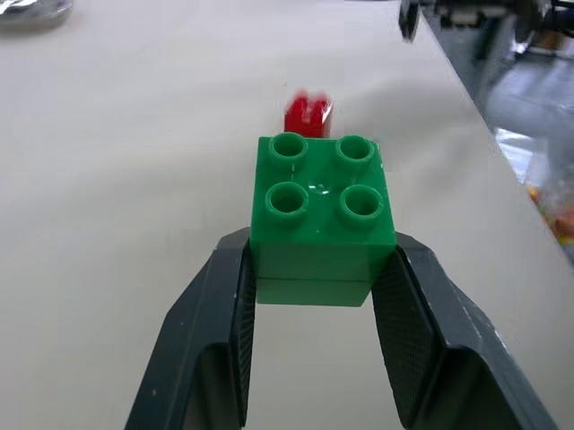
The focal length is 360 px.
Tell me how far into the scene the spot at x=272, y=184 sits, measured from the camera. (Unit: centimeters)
around 8.9 centimeters
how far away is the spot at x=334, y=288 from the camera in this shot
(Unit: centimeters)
around 9.7 centimeters
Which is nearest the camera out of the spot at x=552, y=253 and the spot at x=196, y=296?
the spot at x=196, y=296
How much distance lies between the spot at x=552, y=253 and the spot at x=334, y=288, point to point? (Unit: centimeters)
around 21.2 centimeters
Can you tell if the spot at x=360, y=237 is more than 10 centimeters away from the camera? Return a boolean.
false
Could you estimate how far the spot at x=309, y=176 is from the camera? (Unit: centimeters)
around 9.0 centimeters
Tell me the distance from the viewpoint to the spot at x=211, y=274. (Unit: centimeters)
around 7.2 centimeters
